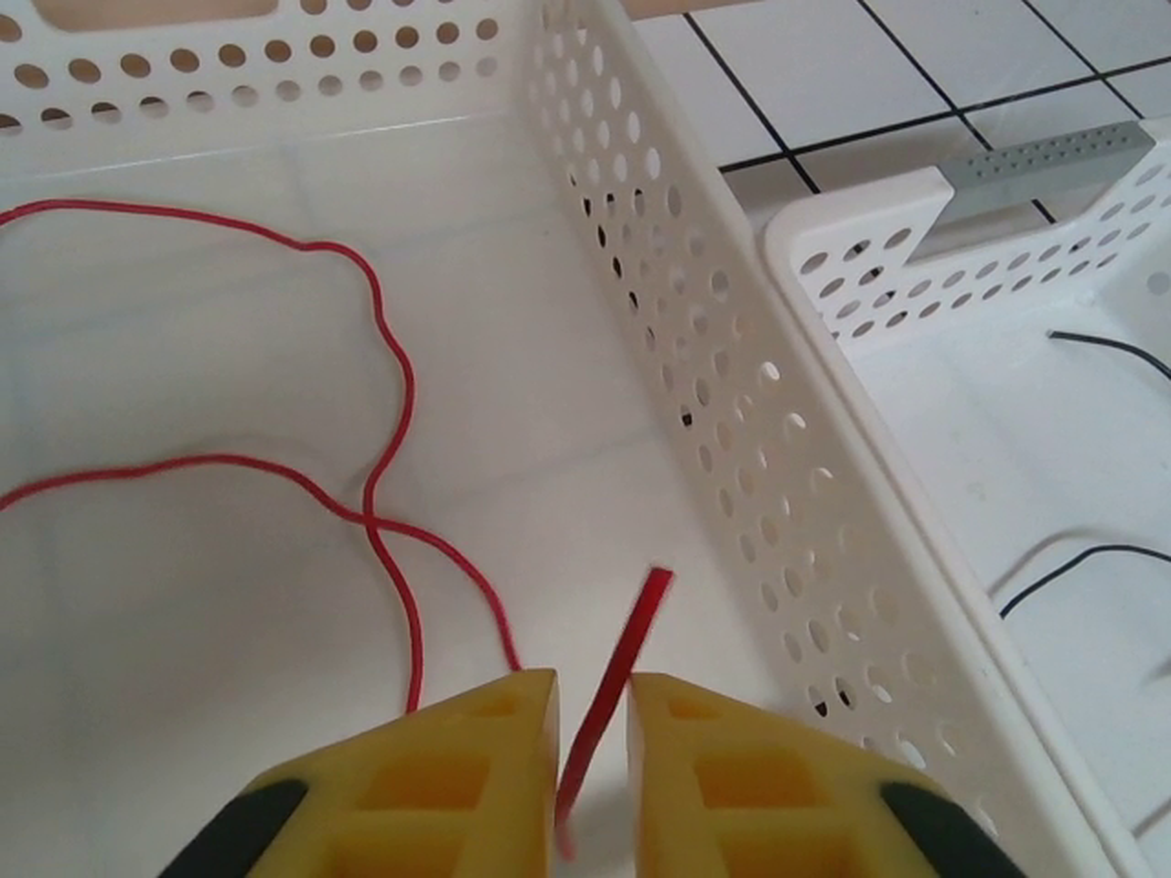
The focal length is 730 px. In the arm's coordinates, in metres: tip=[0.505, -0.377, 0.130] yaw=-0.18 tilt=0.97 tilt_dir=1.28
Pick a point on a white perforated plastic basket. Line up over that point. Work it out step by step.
White perforated plastic basket: pixel (502, 150)
Spot straight below the gripper: (521, 770)
Error right in the image ≈ -0.019 m
Error up in the image ≈ 0.221 m
Image right, in the arm's axes = (cos(yaw), sin(yaw)) = (cos(-0.18), sin(-0.18)) = (0.984, -0.179)
Image up, in the arm's axes = (-sin(yaw), cos(yaw)) = (0.179, 0.984)
Move = error right × image right + error up × image up = -0.019 × (0.984, -0.179) + 0.221 × (0.179, 0.984) = (0.021, 0.221) m
New position = tip + move = (0.505, -0.377) + (0.021, 0.221) = (0.526, -0.156) m
Length of the move = √(0.021² + 0.221²) = 0.222 m
Already lined up (within 0.02 m)? 0.222 ≥ 0.02, so no
